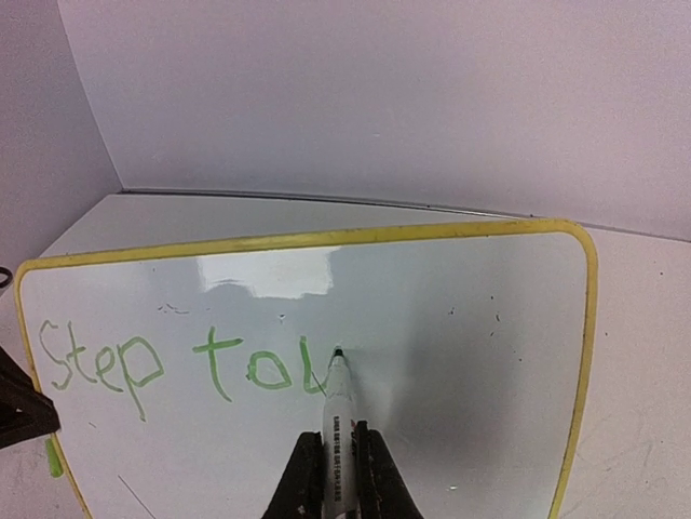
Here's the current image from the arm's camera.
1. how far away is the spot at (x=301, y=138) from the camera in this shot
about 545 millimeters
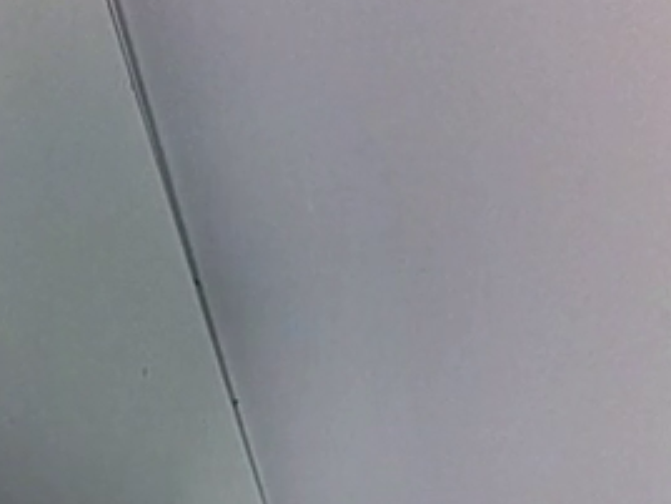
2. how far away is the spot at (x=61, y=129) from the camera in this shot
about 456 millimeters
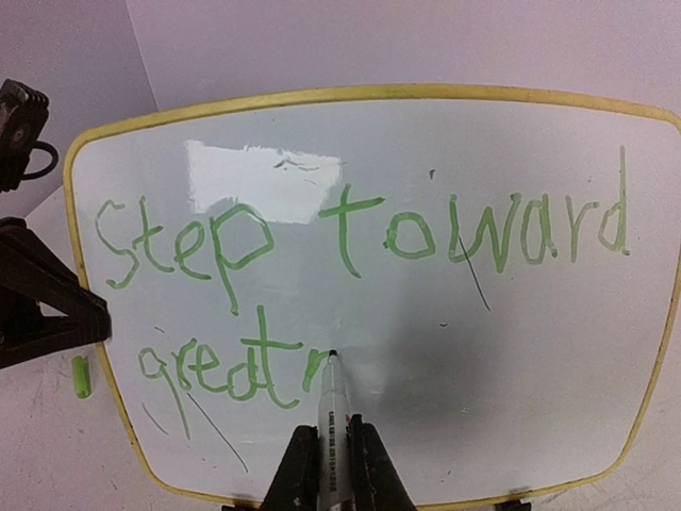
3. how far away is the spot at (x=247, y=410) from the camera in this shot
about 160 millimeters
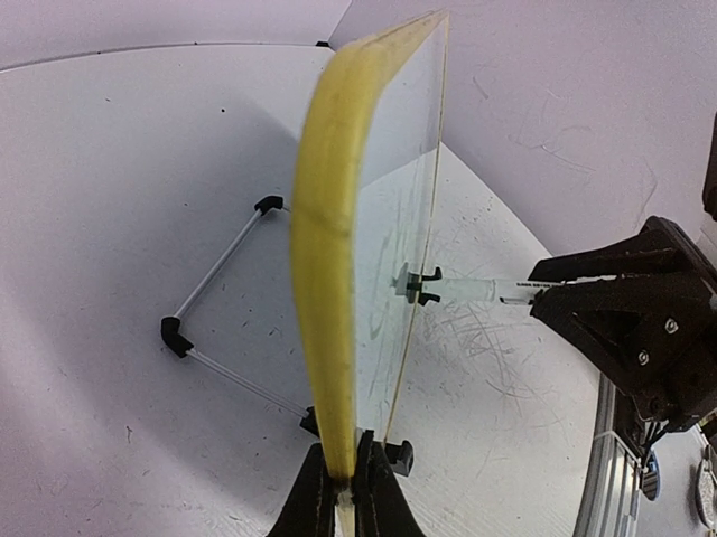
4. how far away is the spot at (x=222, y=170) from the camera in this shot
about 315 millimeters
